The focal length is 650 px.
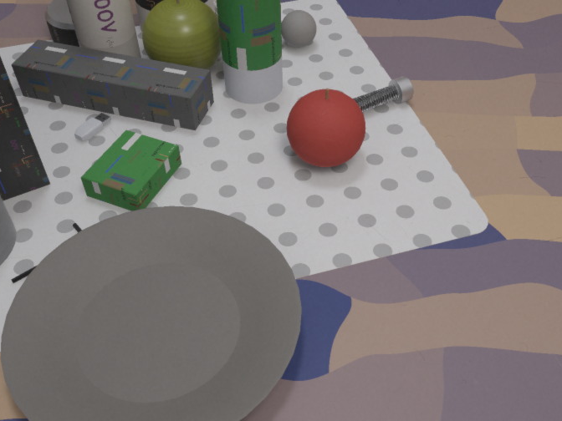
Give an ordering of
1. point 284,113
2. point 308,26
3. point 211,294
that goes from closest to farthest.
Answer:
point 211,294, point 284,113, point 308,26

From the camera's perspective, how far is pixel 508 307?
481 mm

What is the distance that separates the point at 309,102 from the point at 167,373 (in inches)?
9.99

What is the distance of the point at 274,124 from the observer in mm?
636

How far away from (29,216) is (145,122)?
0.489 ft

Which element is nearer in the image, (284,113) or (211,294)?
(211,294)

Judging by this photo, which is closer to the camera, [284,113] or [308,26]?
[284,113]

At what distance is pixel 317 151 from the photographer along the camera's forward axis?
21.81 inches

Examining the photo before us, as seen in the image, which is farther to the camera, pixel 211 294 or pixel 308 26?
pixel 308 26

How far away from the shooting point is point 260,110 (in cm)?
65.1

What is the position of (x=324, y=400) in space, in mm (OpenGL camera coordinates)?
(29, -127, -434)

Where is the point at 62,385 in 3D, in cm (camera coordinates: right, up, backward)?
(-14.6, -11.7, -43.6)

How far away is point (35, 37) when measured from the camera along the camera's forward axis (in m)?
0.755

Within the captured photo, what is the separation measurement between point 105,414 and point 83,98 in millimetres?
343

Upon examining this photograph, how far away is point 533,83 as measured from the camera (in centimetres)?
67.4

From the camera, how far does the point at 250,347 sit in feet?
1.487

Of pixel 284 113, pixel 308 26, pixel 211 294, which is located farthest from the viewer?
pixel 308 26

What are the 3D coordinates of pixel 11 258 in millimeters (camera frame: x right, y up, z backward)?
(-216, -39, -526)

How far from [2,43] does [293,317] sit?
1.682ft

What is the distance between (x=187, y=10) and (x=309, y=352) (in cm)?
36.7

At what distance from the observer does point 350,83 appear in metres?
0.680

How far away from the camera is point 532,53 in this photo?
0.712m

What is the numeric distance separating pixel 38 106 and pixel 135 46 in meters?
0.117
